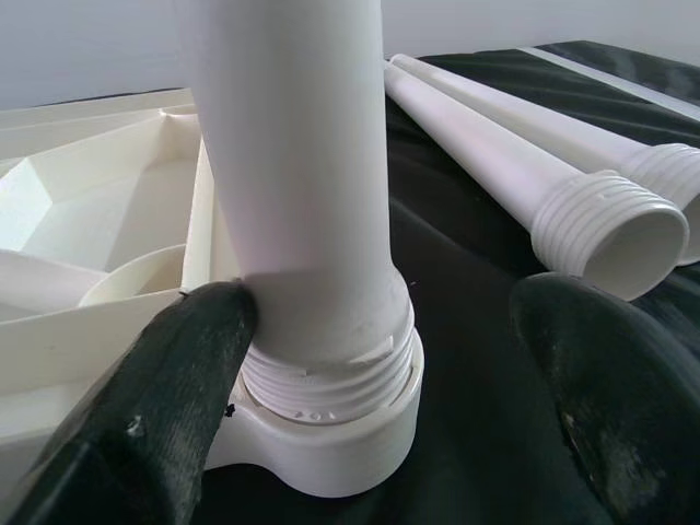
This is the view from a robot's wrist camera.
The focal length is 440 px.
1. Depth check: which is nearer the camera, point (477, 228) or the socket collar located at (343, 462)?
The socket collar located at (343, 462).
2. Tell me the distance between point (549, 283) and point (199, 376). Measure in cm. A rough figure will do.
7 centimetres.
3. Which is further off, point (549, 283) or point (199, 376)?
Point (549, 283).
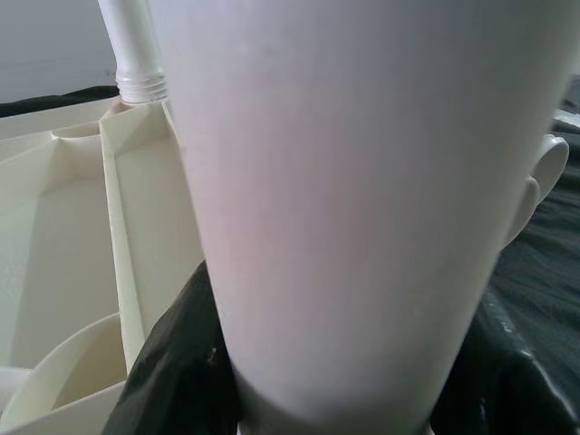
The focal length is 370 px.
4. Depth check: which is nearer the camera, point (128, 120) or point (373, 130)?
Point (373, 130).
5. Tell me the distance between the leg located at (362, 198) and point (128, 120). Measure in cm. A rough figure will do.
28 centimetres.
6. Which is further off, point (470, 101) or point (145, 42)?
Point (145, 42).
